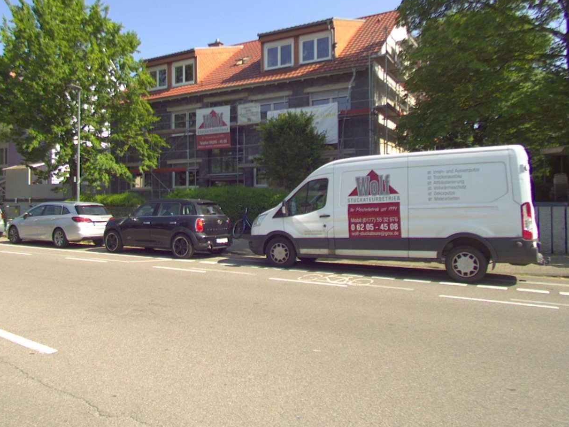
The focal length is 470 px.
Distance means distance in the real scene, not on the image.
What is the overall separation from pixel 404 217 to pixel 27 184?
90.3 feet

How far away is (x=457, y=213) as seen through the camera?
926 cm

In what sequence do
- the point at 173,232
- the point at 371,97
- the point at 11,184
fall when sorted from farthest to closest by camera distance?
1. the point at 11,184
2. the point at 371,97
3. the point at 173,232

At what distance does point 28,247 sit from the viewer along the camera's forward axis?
47.1ft

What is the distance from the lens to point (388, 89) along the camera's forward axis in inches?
921

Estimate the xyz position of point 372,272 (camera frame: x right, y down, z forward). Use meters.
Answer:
(1.76, 1.18, 10.15)

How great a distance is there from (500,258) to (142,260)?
784 cm

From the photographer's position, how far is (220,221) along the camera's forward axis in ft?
40.8

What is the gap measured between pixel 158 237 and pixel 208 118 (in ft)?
39.9

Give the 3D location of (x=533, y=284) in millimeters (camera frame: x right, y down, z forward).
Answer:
(4355, 1213, 9191)

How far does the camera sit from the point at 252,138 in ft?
76.1

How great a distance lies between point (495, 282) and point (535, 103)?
6.12m

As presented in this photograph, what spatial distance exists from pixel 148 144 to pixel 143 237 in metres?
10.7

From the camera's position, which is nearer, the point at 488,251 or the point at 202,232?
the point at 488,251

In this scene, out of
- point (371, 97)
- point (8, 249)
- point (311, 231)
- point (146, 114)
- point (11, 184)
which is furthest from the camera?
point (11, 184)

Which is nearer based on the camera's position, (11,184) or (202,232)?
(202,232)

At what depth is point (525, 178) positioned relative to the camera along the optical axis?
890cm

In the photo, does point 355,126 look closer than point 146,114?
Yes

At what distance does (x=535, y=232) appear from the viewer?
8949 mm

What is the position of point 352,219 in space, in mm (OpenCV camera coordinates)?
(1359, 108, 10024)

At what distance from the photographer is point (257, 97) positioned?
23.0 metres

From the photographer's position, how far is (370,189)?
9.90m

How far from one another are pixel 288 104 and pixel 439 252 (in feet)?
47.3
